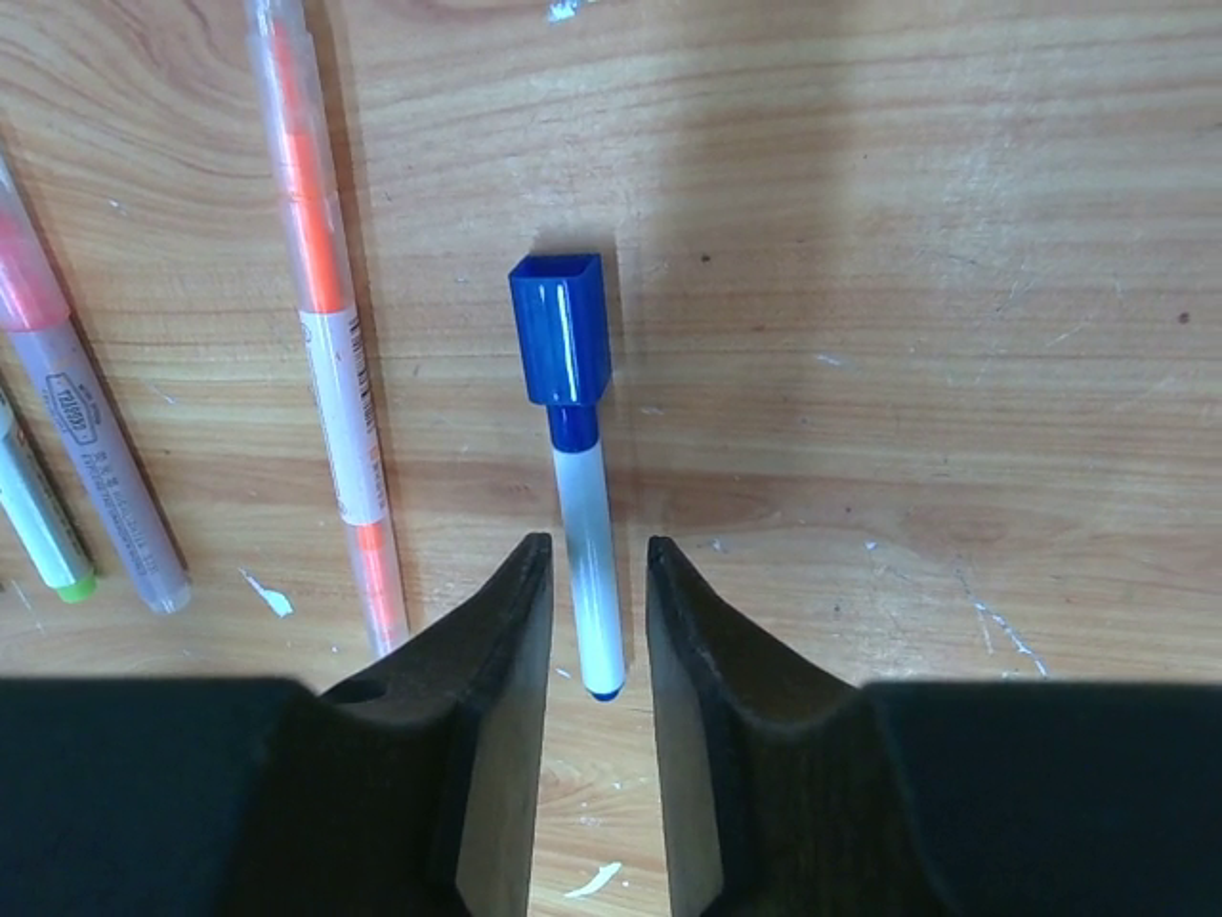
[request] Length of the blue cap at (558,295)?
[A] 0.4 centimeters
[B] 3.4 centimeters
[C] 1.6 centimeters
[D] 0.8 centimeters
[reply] [B] 3.4 centimeters
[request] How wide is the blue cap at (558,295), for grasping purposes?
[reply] 1.4 centimeters
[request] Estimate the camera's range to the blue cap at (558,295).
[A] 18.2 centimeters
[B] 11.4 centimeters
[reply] [B] 11.4 centimeters
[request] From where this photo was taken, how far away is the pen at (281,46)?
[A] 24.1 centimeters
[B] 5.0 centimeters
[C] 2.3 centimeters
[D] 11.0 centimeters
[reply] [D] 11.0 centimeters
